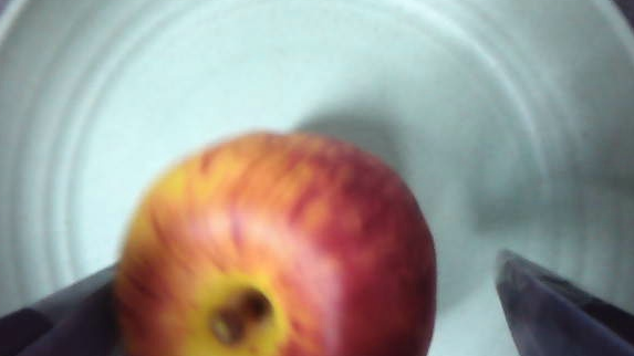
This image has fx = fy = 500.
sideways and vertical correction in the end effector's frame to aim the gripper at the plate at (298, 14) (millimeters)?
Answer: Go 8 mm to the left and 61 mm up.
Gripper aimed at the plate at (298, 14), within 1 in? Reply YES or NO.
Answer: NO
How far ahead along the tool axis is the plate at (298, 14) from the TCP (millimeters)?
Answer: Close to 39 mm.
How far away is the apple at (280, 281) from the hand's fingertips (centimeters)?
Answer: About 5.1 cm from the apple at (280, 281).
